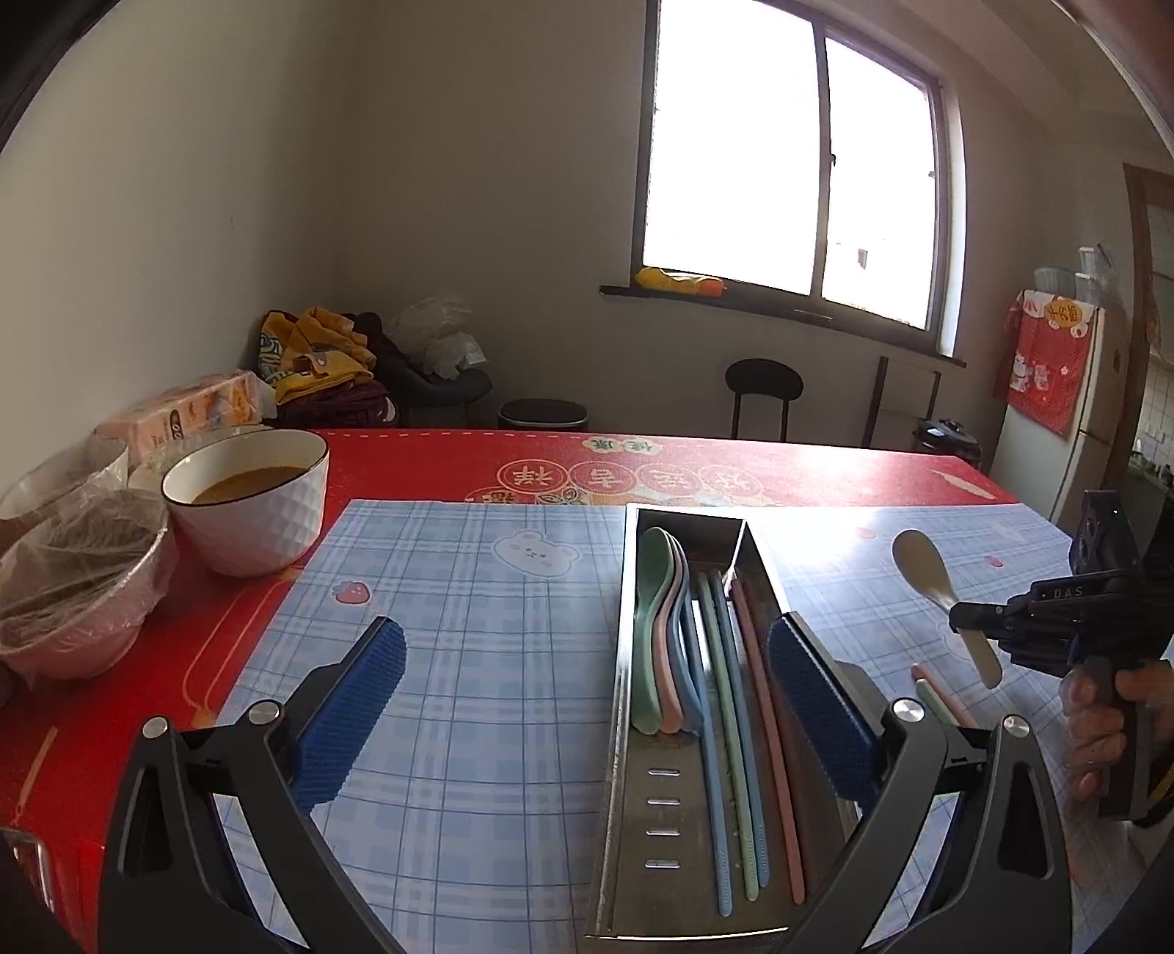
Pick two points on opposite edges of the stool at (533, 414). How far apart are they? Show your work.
True span: about 22.7 cm
Edge pixels: (498, 414), (587, 414)
Span in pixels = 587 - 498 = 89 px
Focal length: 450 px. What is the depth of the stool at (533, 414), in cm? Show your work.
Distance = focal length * true span / span in pixels = 450 * 22.7 / 89 = 114.8 cm
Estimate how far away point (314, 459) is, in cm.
32.0
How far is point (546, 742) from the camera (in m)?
0.19
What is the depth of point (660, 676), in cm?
20.7
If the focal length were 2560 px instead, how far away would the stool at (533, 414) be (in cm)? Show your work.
Distance = focal length * true span / span in pixels = 2560 * 22.7 / 89 = 652.9 cm
